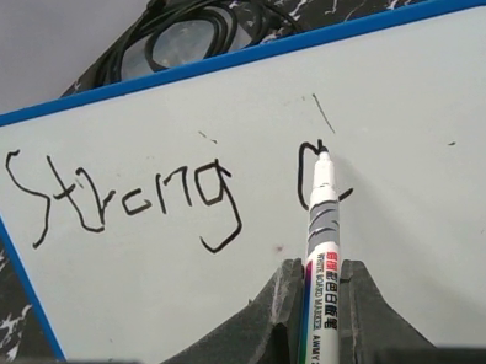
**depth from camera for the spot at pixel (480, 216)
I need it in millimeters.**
The depth is 193 millimeters.

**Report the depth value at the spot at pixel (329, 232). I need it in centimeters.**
Looks like 15.8 centimeters.

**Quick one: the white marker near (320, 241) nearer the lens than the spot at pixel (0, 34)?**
Yes.

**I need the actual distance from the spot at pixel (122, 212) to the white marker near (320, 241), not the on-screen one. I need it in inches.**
Roughly 6.1 inches.

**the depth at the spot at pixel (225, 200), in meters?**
I'd say 0.253 meters.

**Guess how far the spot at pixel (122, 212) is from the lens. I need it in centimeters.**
The depth is 28.6 centimeters.

